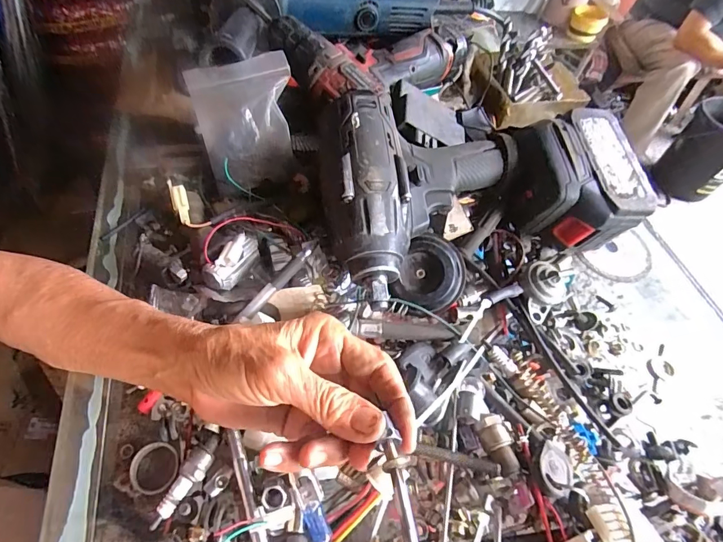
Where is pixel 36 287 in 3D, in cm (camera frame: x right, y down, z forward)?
(-22.8, 1.1, 26.9)

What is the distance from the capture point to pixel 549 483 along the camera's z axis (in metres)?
0.274

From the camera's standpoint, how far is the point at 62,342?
25.9 cm

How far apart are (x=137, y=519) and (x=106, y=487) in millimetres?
30

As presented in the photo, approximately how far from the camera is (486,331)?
35.4 centimetres

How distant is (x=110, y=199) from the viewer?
386mm

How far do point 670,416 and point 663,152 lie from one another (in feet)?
8.080

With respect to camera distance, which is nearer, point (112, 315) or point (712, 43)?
point (112, 315)

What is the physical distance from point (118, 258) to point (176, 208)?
0.258 feet

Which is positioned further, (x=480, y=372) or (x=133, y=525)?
(x=480, y=372)

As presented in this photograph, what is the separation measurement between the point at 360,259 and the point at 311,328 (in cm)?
8.6

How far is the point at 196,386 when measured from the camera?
226 mm

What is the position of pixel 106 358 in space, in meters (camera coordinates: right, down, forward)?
(-0.164, 0.056, 0.252)

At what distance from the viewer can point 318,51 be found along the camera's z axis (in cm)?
39.9

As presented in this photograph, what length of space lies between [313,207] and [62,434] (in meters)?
0.257

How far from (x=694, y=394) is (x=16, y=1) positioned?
1.625 meters

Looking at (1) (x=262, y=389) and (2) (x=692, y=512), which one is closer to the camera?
(1) (x=262, y=389)

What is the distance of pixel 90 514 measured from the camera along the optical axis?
0.242 m

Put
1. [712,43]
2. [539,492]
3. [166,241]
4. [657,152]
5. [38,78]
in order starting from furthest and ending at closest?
[657,152], [712,43], [38,78], [166,241], [539,492]

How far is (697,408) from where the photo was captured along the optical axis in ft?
1.151

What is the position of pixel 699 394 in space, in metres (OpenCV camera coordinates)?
(0.259, 0.096, 0.358)

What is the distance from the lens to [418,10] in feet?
1.606

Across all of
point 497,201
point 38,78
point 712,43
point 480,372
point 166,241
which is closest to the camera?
point 480,372
